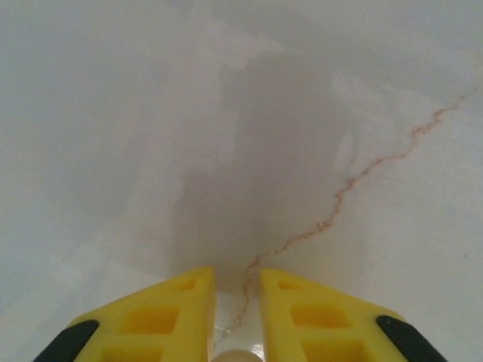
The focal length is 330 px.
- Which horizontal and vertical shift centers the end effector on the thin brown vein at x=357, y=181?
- right: 3.1 centimeters / up: 3.0 centimeters
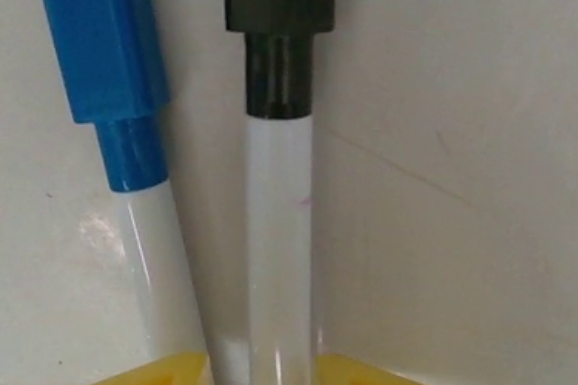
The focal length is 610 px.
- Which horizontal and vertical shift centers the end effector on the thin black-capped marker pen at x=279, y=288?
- right: 0.2 centimeters / up: 1.7 centimeters
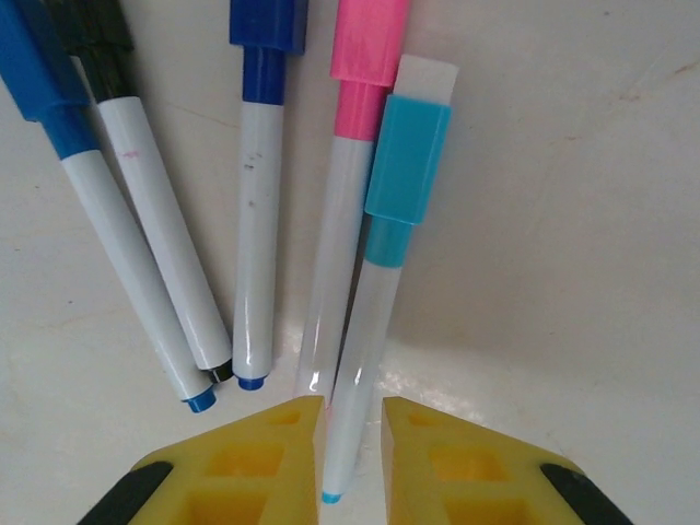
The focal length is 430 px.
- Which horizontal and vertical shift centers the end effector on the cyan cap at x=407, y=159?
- right: 1.0 centimeters / up: 5.2 centimeters
